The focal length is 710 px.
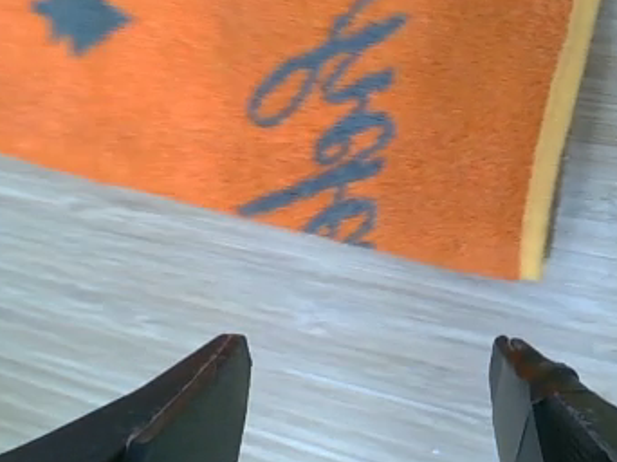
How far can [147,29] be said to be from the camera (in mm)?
236

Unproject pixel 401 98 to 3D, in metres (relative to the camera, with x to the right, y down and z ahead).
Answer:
(0.028, -0.039, 0.208)

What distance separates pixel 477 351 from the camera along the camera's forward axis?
232mm

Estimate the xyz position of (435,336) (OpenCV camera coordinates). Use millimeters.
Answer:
(44, 36, 237)

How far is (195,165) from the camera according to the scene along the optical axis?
244 mm

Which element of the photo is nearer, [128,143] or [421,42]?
[421,42]

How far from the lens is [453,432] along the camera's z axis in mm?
248

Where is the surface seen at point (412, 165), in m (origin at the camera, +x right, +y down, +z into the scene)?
(0.032, -0.020, 0.213)

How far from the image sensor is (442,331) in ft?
0.769

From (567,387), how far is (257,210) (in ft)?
0.500

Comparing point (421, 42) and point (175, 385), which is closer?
point (175, 385)

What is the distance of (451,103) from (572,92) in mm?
34

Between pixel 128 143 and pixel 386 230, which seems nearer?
pixel 386 230

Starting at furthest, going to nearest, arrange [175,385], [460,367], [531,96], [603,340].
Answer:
1. [460,367]
2. [603,340]
3. [531,96]
4. [175,385]

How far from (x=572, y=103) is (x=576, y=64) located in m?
0.011

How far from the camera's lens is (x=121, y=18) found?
0.238m

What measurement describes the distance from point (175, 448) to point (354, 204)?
0.139 metres

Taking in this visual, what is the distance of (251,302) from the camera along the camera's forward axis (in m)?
0.267

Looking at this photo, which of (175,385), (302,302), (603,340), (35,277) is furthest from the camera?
(35,277)

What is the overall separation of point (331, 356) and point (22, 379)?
17.1cm

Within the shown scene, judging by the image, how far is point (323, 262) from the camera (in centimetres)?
24.6

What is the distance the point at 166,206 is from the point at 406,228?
95 millimetres

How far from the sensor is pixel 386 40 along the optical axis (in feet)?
0.665
